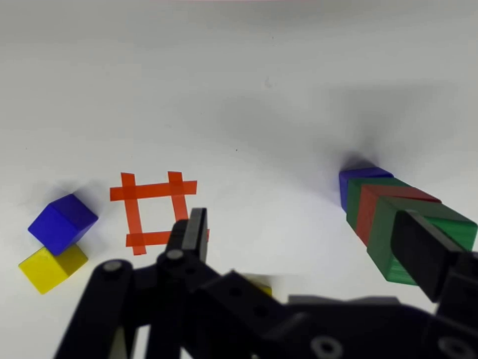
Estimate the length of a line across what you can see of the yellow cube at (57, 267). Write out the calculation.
Physical span: about 4.9 cm
Edges: (42, 248), (66, 279)
Span in pixels = sqrt((66 - 42)^2 + (279 - 248)^2) = 39 px
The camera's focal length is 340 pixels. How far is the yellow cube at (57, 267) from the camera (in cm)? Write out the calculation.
Depth = focal length * physical span / span in pixels = 340 * 4.9 / 39 = 42.7 cm
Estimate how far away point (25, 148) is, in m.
0.454
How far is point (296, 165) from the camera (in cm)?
42.4
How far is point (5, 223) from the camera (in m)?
0.479
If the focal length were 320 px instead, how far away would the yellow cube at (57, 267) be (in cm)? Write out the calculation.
Depth = focal length * physical span / span in pixels = 320 * 4.9 / 39 = 40.2 cm
